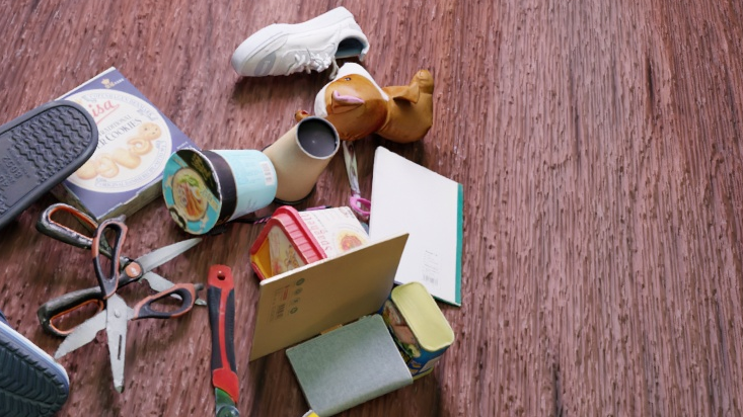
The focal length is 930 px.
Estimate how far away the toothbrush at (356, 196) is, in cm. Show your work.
Opposite edges: (351, 143), (360, 220)
Real size parallel to the image plane ≈ 11.0 cm
Apparent size = √((360 - 351)² + (220 - 143)²) = 78 px
Depth = focal length · real size / apparent size = 930 · 11.0 / 78 = 131.2 cm
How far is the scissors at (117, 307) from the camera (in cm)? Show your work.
Opposite edges: (120, 217), (120, 392)
Real size parallel to the image plane ≈ 20.4 cm
Apparent size = 392 - 217 = 175 px
Depth = focal length · real size / apparent size = 930 · 20.4 / 175 = 108.4 cm
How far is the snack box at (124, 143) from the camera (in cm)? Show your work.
Opposite edges: (59, 98), (159, 193)
Real size parallel to the image plane ≈ 18.2 cm
Apparent size = √((159 - 59)² + (193 - 98)²) = 138 px
Depth = focal length · real size / apparent size = 930 · 18.2 / 138 = 122.7 cm
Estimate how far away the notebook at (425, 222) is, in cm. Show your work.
Opposite edges: (378, 147), (460, 305)
Real size parallel to the image plane ≈ 24.9 cm
Apparent size = √((460 - 378)² + (305 - 147)²) = 178 px
Depth = focal length · real size / apparent size = 930 · 24.9 / 178 = 130.1 cm
